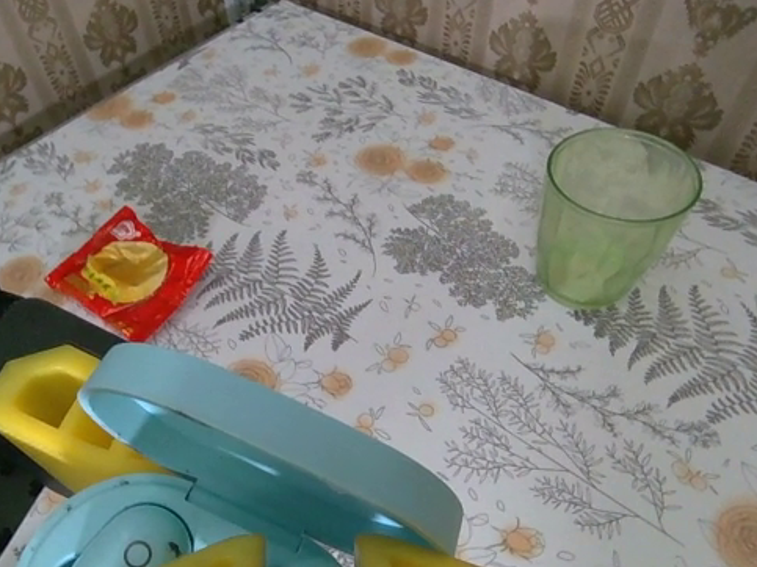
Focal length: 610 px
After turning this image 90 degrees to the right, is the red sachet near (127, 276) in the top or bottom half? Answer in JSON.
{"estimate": "top"}
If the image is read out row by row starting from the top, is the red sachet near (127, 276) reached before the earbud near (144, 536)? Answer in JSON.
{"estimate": "yes"}
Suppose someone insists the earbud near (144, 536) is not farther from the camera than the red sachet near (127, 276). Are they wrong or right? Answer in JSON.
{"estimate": "right"}
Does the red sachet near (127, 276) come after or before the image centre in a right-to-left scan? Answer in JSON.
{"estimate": "after"}
